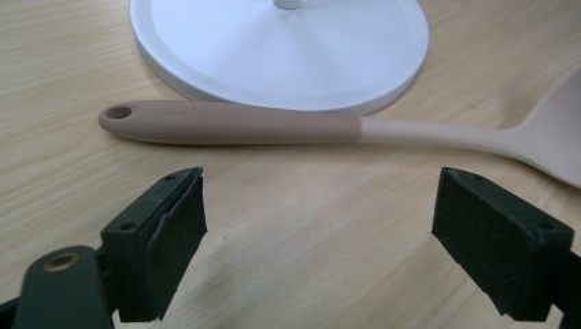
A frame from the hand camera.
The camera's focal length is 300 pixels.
The handle at pixel (161, 121): how long?
About 13.1 centimetres
Quick check: width of the handle at pixel (161, 121)?
About 2.0 centimetres
Please tell me the depth of the handle at pixel (161, 121) as seen from the camera.
About 14.5 centimetres
